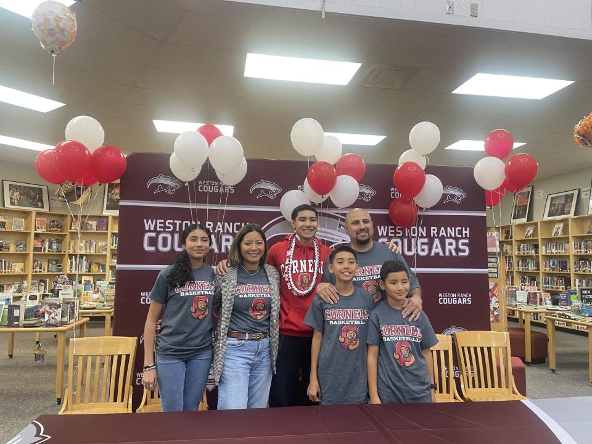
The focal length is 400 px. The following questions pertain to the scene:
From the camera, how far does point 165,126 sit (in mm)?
6039

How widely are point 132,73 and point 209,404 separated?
3.48 meters

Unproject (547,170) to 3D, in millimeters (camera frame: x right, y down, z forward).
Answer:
(5491, -1125, 8750)

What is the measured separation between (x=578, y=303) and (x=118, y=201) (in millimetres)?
8949

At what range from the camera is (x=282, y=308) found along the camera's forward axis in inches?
100.0

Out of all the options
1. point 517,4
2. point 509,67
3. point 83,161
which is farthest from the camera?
point 509,67

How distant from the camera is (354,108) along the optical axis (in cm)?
535

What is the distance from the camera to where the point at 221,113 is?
5512 mm

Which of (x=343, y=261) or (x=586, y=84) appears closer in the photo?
(x=343, y=261)

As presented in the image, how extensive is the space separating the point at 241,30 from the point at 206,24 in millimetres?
305

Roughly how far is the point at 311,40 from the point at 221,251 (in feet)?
7.00

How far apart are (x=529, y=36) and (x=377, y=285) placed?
2.87m

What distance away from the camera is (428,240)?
140 inches

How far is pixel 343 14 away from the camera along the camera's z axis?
10.9ft

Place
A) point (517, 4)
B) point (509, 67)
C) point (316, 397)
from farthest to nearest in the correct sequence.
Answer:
point (509, 67), point (517, 4), point (316, 397)

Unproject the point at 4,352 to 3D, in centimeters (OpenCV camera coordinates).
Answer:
(-420, 188, 576)

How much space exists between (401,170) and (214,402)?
2347 mm

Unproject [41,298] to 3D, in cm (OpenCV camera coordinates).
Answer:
(-318, 96, 501)

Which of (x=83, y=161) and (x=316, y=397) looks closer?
(x=316, y=397)

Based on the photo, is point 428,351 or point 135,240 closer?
point 428,351

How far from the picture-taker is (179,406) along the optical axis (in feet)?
7.34

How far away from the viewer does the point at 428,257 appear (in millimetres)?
3561

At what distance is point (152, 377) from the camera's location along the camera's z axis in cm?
228
